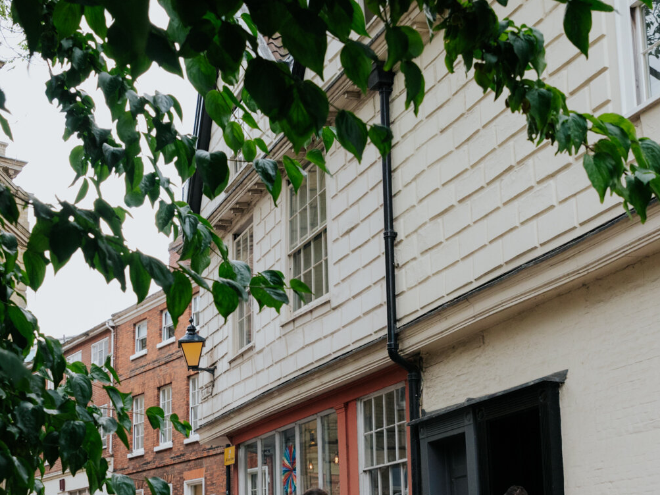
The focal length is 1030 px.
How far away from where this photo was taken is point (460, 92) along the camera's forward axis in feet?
37.6

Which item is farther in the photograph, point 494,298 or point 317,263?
point 317,263

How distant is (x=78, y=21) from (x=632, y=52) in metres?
7.34

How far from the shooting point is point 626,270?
30.0 feet

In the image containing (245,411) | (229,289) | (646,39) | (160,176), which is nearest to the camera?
(229,289)

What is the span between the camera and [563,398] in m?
9.75

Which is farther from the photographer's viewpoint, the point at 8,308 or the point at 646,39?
the point at 646,39

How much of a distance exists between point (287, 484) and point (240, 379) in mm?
2410

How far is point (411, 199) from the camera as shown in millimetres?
12442

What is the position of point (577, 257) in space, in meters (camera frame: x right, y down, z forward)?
(2.12, 0.11, 9.35)

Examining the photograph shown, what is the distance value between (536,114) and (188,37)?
4.51 feet

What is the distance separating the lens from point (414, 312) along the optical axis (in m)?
12.0

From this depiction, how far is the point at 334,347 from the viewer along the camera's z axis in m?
14.0

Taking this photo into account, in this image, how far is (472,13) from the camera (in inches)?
113

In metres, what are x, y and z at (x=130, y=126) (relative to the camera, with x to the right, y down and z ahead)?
(-0.65, -0.39, 3.34)

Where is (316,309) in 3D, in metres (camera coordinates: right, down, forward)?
(-0.21, 0.89, 14.73)

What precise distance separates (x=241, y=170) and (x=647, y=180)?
49.8 feet

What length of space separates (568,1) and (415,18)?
988 cm

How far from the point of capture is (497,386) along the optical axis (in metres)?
10.8

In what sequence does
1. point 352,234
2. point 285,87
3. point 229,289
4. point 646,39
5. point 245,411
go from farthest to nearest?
point 245,411 → point 352,234 → point 646,39 → point 229,289 → point 285,87

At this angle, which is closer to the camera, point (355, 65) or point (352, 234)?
point (355, 65)

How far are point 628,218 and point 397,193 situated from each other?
4.49 metres

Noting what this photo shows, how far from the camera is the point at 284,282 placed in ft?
10.5
